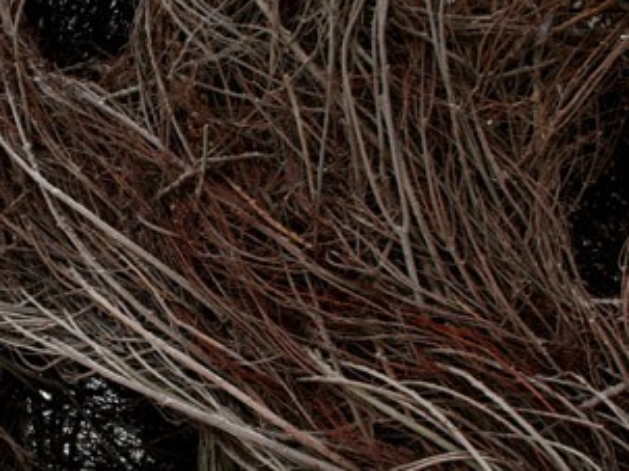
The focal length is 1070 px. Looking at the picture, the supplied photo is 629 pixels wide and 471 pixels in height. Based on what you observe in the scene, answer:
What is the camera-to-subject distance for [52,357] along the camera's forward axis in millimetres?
4346

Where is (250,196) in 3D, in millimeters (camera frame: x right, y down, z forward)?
(-215, -132, 3602)

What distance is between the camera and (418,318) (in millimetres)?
3373

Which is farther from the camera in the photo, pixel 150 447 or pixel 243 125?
pixel 150 447

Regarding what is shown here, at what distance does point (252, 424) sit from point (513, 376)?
86 cm

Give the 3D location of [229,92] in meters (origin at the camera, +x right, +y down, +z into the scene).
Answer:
(-0.29, -0.48, 3.62)

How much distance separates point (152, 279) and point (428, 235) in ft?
3.12

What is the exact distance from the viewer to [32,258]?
4.10 meters

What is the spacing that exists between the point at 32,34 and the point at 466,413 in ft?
7.73

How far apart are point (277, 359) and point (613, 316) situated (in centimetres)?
100

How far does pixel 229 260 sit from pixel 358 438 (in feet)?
2.30

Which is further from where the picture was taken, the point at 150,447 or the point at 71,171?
the point at 150,447

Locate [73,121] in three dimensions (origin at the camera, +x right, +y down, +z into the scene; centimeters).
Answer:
(-88, -42, 386)

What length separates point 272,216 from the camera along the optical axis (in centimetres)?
355

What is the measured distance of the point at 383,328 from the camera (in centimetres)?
342

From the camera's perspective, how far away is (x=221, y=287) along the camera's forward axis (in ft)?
11.8

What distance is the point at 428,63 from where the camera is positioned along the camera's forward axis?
3.45 meters

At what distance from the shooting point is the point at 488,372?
3344mm

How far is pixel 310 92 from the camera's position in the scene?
3.55m

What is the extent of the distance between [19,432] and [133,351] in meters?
1.72

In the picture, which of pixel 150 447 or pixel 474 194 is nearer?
pixel 474 194
